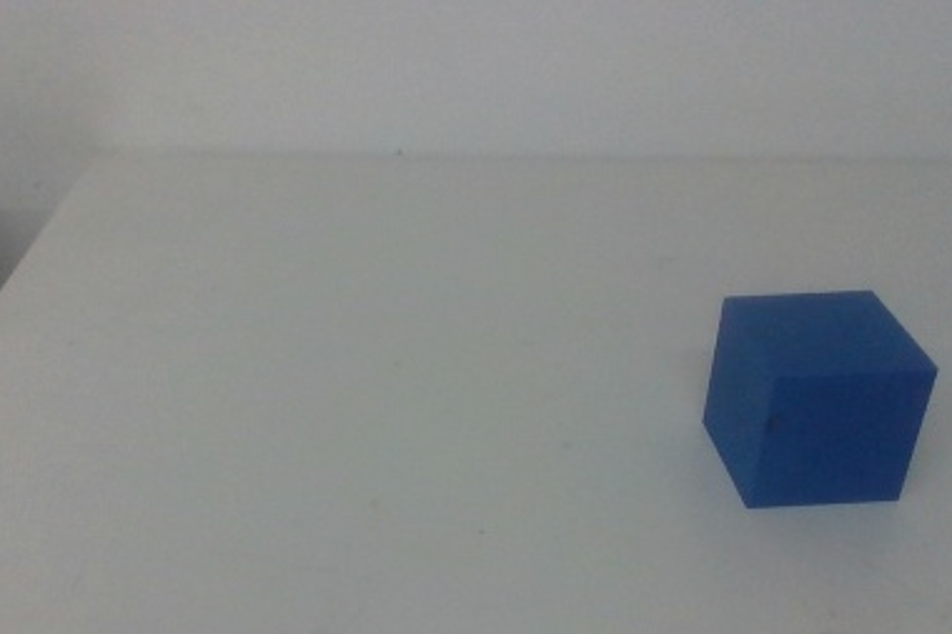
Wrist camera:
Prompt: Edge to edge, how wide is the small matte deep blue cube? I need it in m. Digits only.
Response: 0.072

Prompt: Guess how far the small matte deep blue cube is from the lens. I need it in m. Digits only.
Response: 0.342

